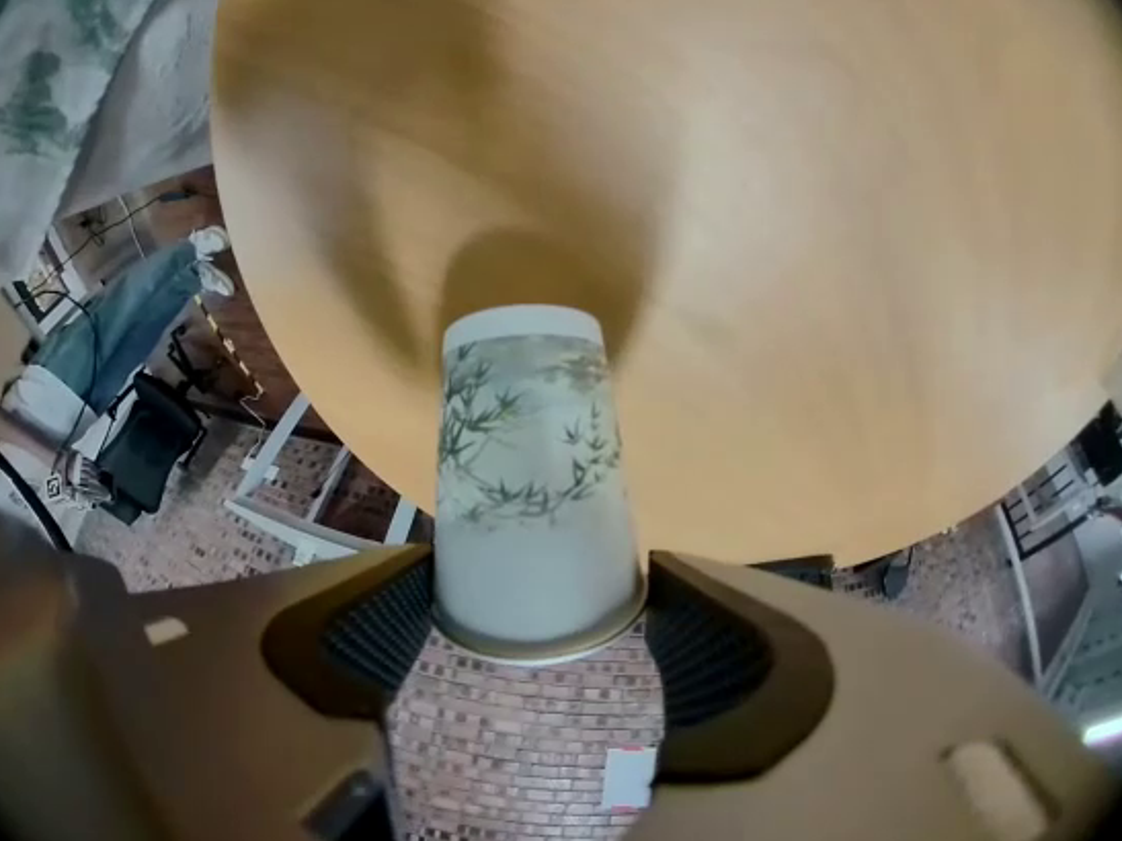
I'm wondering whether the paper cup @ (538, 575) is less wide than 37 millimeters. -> No
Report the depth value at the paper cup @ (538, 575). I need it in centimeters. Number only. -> 6.9
